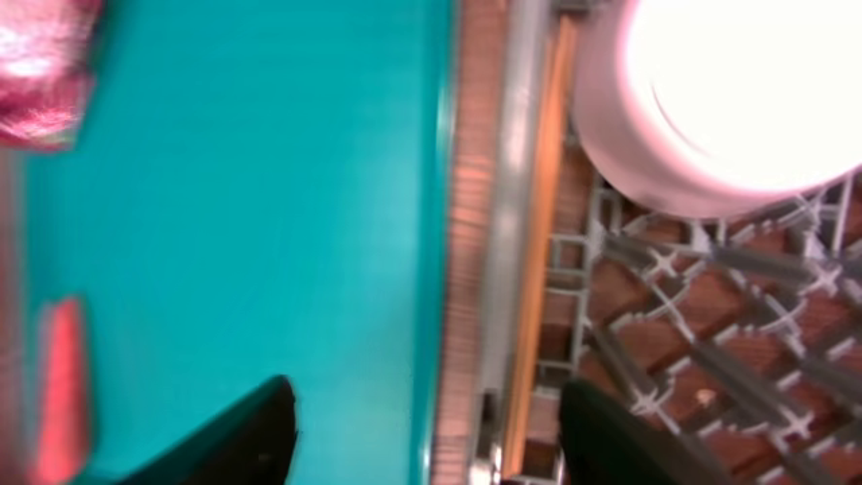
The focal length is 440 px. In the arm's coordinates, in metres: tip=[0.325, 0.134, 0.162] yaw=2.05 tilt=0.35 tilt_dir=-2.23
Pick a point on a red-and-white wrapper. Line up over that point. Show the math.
Red-and-white wrapper: pixel (46, 26)
Going straight down, the gripper lands at: (472, 268)
Error right in the picture ≈ -0.262 m
Error up in the picture ≈ 0.145 m
Picture right, in the arm's axes = (cos(yaw), sin(yaw)) = (cos(2.05), sin(2.05)) = (-0.461, 0.887)
Picture up, in the arm's axes = (-sin(yaw), cos(yaw)) = (-0.887, -0.461)
Move = error right × picture right + error up × picture up = -0.262 × (-0.461, 0.887) + 0.145 × (-0.887, -0.461) = (-0.008, -0.299) m
New position = tip + move = (0.325, 0.134) + (-0.008, -0.299) = (0.317, -0.165) m
Distance to move = √((-0.008)² + (-0.299)²) = 0.299 m
Lined up to begin with (within 0.02 m)? 0.299 ≥ 0.02, so no
